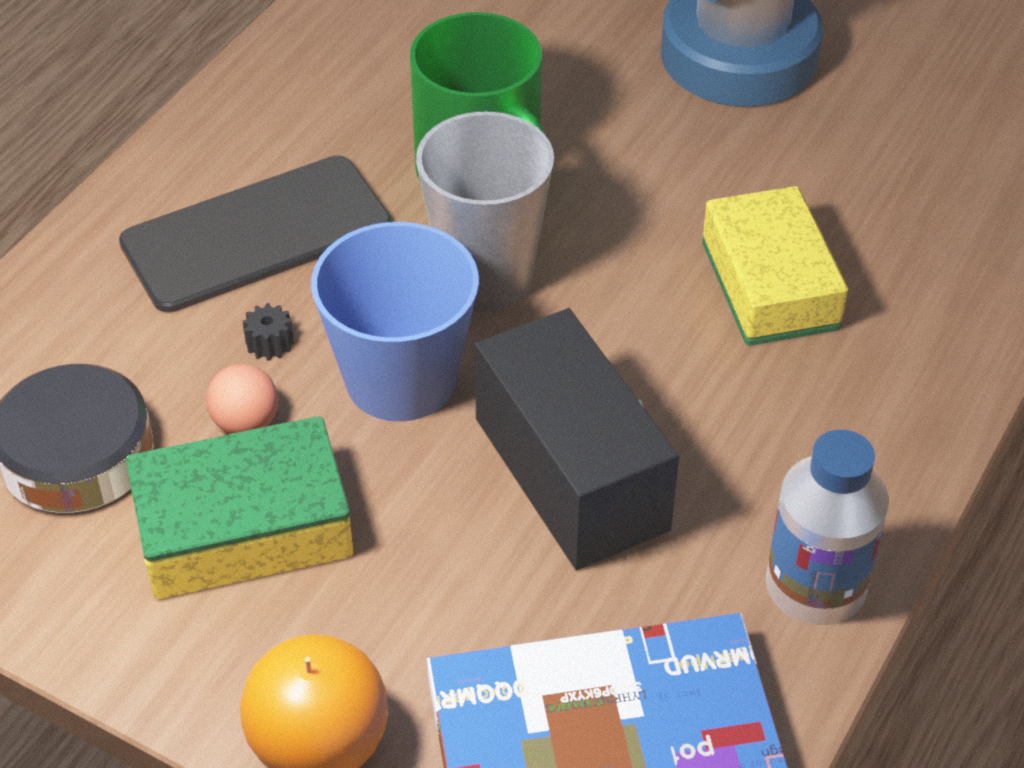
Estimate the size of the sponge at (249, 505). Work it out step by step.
Physical size ≈ 10.6 cm
Opposite edges: (139, 528), (341, 486)
Apparent size = sqrt((341 - 139)^2 + (528 - 486)^2) = 206 px
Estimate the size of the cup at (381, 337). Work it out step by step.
Physical size ≈ 10.9 cm
Opposite edges: (365, 412), (408, 223)
Apparent size = sqrt((408 - 365)^2 + (412 - 223)^2) = 194 px
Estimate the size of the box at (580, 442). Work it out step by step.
Physical size ≈ 13.6 cm
Opposite edges: (507, 331), (645, 541)
Apparent size = sqrt((645 - 507)^2 + (541 - 331)^2) = 251 px
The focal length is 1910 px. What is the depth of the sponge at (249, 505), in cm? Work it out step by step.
Depth = focal length * physical size / apparent size = 1910 * 10.6 / 206 = 98.3 cm
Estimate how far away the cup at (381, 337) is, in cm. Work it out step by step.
Depth = focal length * physical size / apparent size = 1910 * 10.9 / 194 = 107.3 cm
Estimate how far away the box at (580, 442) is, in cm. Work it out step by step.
Depth = focal length * physical size / apparent size = 1910 * 13.6 / 251 = 103.5 cm
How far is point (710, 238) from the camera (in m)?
1.152
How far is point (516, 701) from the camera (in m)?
0.934
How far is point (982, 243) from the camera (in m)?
1.175
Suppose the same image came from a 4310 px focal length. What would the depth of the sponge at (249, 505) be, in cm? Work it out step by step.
Depth = focal length * physical size / apparent size = 4310 * 10.6 / 206 = 221.8 cm
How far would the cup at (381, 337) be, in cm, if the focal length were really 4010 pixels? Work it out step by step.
Depth = focal length * physical size / apparent size = 4010 * 10.9 / 194 = 225.3 cm
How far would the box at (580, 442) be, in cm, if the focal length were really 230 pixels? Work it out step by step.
Depth = focal length * physical size / apparent size = 230 * 13.6 / 251 = 12.5 cm
